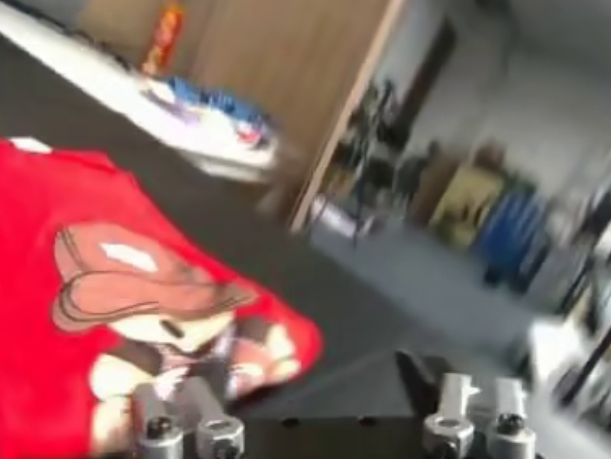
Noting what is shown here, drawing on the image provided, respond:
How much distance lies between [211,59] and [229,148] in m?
0.684

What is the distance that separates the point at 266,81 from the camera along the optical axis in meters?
1.568

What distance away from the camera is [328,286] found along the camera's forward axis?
408 mm

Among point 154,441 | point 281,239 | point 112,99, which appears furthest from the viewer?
point 112,99

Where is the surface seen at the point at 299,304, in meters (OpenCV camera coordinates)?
(-0.005, 0.052, 0.368)

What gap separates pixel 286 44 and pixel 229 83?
20.8 centimetres

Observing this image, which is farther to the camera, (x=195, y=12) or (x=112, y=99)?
(x=195, y=12)

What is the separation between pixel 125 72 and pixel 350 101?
0.531m

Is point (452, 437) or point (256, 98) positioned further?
point (256, 98)

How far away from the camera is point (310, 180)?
1.278m

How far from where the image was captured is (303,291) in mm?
390

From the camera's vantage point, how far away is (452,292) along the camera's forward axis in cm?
262.7

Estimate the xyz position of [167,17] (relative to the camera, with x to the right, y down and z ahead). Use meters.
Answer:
(-0.382, -0.586, 1.472)

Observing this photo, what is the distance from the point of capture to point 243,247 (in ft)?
1.434

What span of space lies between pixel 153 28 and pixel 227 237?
55.37 inches

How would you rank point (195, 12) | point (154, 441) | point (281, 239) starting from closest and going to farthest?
point (154, 441), point (281, 239), point (195, 12)

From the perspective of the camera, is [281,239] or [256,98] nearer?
[281,239]

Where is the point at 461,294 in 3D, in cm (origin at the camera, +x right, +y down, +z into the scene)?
(76.3, 31.9, 263.6)

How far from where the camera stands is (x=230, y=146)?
103.4cm

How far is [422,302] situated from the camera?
2420mm

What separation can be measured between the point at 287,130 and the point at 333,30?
39.3cm

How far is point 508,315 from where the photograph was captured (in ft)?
8.381

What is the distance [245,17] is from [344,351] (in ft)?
4.601
